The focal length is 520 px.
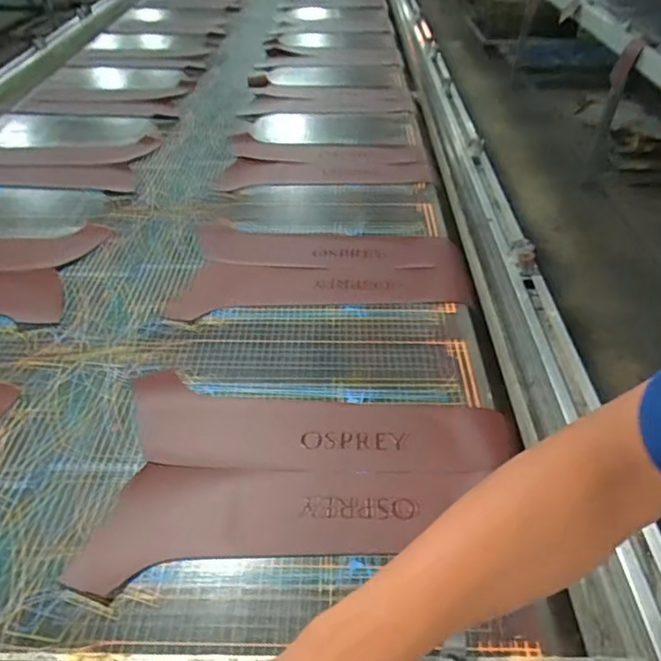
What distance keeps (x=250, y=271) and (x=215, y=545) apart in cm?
46.3

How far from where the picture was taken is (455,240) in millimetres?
962

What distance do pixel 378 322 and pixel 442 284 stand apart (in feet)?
0.525

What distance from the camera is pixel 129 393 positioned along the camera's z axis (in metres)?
0.677

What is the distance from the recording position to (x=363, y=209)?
3.375 feet

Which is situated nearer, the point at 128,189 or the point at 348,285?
the point at 348,285

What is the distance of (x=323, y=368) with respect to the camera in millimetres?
715

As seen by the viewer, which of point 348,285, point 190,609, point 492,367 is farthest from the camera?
point 348,285

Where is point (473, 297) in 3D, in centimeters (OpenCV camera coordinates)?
(23.4, -5.5, 85.4)

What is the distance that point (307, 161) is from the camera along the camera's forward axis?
1187 mm

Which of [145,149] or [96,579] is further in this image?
[145,149]

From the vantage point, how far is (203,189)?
108.7 centimetres

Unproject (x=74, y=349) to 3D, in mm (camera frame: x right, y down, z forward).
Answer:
(-364, 27, 743)

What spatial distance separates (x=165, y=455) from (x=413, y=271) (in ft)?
1.629

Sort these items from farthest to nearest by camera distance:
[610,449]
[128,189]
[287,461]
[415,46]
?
[415,46]
[128,189]
[287,461]
[610,449]

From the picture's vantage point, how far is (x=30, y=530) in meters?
0.554

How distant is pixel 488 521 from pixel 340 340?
45.8cm

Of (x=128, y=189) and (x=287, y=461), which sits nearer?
(x=287, y=461)

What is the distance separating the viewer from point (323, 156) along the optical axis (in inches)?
47.57

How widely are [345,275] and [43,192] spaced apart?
0.678 meters

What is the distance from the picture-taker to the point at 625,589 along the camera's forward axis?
482mm

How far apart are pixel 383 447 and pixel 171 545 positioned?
25.6 cm

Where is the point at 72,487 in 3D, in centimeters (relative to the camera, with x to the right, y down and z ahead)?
(-29.2, 17.7, 59.0)
